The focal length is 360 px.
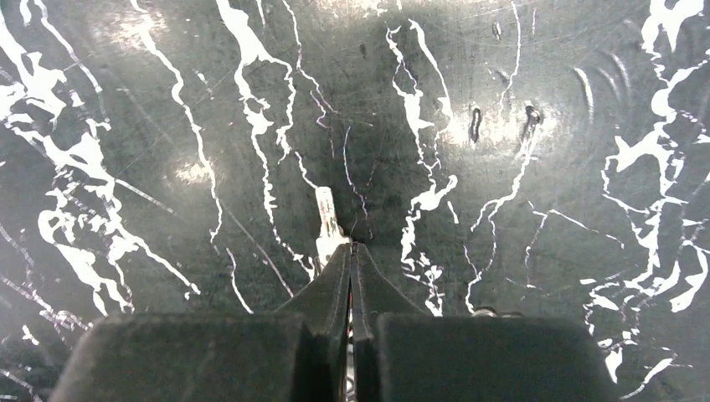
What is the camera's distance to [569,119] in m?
0.14

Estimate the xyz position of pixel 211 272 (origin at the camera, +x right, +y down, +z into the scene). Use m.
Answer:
(-0.077, 0.036, 0.194)

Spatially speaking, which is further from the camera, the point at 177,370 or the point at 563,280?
the point at 563,280

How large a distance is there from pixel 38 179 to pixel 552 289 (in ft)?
0.85

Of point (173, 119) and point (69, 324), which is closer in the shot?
point (173, 119)

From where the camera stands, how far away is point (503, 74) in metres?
0.14

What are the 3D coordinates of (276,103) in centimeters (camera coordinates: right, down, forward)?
(-3.3, -4.2, 15.0)

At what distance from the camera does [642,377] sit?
0.19m

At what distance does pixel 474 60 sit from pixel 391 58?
0.03 m

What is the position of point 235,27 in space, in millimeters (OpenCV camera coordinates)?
(-46, -68, 139)

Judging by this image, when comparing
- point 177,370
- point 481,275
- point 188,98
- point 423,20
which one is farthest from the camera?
point 481,275

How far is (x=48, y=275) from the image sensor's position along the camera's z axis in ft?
0.68

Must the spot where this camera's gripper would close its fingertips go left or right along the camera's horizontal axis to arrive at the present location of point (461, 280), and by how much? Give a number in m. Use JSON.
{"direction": "right", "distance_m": 0.054}

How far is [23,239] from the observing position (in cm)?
19.9

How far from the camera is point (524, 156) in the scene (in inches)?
5.82

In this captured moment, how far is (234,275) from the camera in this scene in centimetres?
19.2

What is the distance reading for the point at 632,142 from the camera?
0.462 ft

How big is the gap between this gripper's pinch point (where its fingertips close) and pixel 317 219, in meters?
0.03

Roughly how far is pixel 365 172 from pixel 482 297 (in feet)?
0.29

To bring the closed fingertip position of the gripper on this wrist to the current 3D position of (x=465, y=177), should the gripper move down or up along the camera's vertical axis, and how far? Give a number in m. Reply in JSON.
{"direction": "up", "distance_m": 0.030}

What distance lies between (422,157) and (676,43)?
9.5 cm

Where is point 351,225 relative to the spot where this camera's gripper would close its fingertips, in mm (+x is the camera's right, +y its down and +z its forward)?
(0, -9, 22)

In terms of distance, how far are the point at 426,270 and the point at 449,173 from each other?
0.168 ft

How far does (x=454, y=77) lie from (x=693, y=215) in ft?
0.39

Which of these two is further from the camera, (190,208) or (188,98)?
(190,208)

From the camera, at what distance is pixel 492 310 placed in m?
0.18

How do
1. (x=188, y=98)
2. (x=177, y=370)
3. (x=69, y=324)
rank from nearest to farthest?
(x=177, y=370) < (x=188, y=98) < (x=69, y=324)
